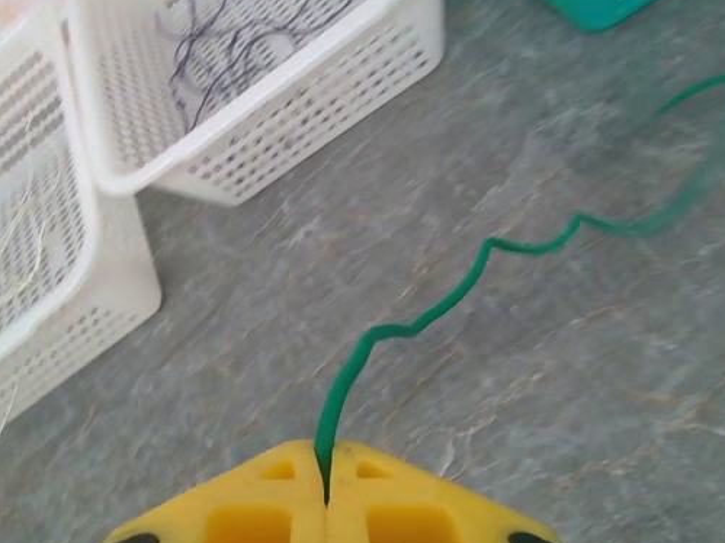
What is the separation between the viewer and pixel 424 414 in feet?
1.02

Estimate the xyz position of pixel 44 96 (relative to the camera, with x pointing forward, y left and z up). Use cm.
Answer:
(53.9, 31.6, 17.4)

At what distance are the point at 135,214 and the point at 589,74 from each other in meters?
0.34

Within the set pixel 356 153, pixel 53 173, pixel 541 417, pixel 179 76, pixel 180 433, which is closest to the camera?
pixel 541 417

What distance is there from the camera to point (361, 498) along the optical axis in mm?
73

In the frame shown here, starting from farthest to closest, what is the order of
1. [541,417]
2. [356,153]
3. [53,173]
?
1. [53,173]
2. [356,153]
3. [541,417]

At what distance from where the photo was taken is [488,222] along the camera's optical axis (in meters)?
0.34

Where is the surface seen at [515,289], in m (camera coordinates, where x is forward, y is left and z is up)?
(0.315, -0.083, -0.010)

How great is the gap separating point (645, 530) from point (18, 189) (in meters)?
0.61

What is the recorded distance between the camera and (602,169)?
320 millimetres

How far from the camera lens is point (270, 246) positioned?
0.40 m

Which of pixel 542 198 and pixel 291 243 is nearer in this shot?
pixel 542 198

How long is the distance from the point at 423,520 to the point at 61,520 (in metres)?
0.41

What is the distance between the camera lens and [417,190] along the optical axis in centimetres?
36.6

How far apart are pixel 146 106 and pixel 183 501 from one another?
418 millimetres

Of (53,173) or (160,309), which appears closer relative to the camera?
(160,309)

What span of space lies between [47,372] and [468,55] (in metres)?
0.37

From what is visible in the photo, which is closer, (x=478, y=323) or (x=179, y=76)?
(x=478, y=323)

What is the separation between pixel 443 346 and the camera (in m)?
0.32

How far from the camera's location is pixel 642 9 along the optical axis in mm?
347

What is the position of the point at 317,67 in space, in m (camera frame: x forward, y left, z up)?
(0.314, 0.025, 0.114)

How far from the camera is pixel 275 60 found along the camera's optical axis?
46.7 centimetres

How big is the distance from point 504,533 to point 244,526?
3.2 cm
